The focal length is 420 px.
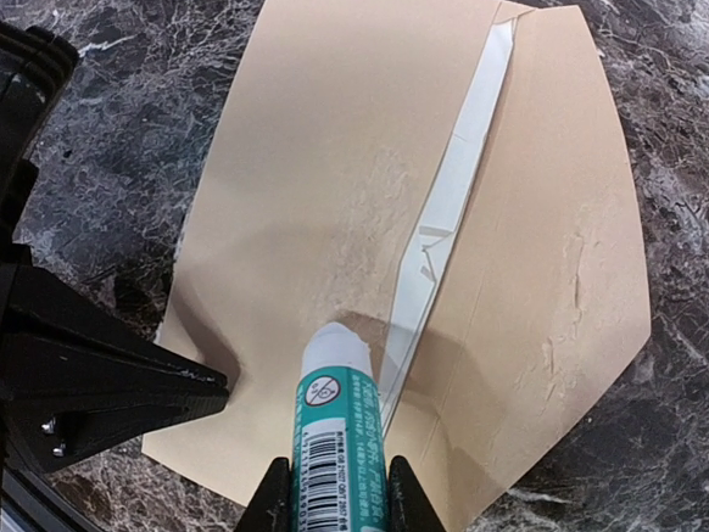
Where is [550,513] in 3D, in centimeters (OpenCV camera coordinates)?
(7.4, 9.2, 12.6)

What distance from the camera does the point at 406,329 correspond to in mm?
134

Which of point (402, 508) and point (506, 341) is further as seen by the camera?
point (506, 341)

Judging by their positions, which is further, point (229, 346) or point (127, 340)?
point (229, 346)

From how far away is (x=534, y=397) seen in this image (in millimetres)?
128

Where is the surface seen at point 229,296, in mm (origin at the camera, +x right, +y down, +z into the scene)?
(-45, 11, 145)

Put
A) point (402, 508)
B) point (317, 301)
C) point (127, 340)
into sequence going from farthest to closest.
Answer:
point (317, 301) > point (127, 340) > point (402, 508)

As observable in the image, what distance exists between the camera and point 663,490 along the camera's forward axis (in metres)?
0.118

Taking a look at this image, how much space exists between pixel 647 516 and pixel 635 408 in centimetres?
5.1

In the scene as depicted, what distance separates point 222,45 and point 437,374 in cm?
15.5

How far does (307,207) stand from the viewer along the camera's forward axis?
0.141 meters

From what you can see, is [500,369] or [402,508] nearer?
[402,508]

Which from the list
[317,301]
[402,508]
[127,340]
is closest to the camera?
[402,508]

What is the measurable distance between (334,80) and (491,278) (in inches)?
3.52

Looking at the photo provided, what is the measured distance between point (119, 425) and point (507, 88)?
0.182 meters

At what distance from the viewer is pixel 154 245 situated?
155 mm

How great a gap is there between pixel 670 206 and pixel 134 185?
0.700 feet

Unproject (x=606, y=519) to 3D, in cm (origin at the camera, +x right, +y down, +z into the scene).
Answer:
(9.8, 9.8, 12.1)

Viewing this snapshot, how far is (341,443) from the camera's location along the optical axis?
0.087 metres

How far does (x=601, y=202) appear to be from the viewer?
12.7 centimetres

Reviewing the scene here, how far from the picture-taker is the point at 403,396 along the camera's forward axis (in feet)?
0.438

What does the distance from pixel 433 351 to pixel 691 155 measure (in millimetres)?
126

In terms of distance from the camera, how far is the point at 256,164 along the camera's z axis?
0.144 m
